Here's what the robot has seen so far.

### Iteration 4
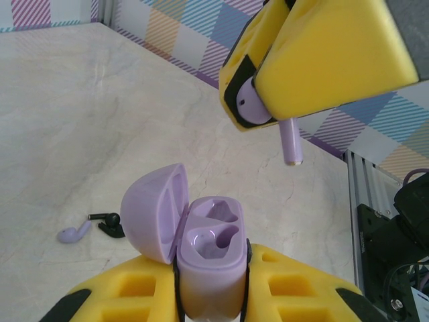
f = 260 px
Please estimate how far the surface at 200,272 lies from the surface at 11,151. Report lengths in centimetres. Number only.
33.5
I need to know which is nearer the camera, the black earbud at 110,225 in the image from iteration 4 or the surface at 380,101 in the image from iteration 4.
black earbud at 110,225 in the image from iteration 4
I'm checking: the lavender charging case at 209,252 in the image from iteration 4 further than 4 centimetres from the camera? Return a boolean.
True

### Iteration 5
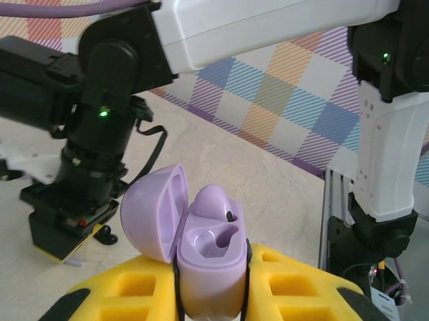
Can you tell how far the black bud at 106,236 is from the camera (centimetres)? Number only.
34.9
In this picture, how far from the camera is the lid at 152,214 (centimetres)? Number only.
6.6
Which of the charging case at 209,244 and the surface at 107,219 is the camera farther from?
surface at 107,219
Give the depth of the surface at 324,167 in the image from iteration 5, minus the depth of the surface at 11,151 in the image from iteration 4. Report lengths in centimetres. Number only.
42.9
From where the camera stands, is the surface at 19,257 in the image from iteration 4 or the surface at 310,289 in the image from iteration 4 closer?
surface at 310,289 in the image from iteration 4
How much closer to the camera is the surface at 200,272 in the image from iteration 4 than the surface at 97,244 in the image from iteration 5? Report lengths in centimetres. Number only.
27.7
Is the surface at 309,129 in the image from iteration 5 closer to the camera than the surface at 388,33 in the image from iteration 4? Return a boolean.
False
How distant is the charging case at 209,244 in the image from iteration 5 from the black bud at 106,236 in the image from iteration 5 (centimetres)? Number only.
31.2
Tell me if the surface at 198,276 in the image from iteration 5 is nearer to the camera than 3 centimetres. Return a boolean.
False
